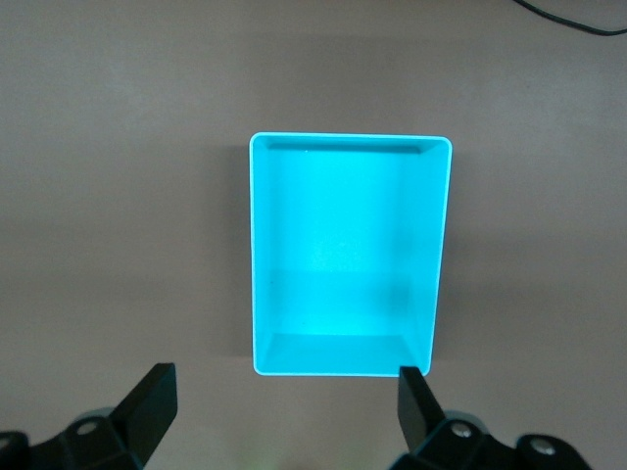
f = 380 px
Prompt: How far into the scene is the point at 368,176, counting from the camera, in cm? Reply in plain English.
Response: Seen from the camera, the point at 368,176 lies at a depth of 53.9 cm.

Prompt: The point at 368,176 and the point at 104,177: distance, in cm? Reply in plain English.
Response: The distance separating the point at 368,176 and the point at 104,177 is roughly 38.0 cm.

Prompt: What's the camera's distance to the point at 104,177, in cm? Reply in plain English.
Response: From the lens, the point at 104,177 is about 54.3 cm away.

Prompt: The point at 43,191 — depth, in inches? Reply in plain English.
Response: Relative to the camera, the point at 43,191 sits at a depth of 21.5 in.

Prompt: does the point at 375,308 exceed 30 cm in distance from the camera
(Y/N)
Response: Y

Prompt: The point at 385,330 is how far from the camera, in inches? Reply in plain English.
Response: The distance from the camera to the point at 385,330 is 23.0 in.

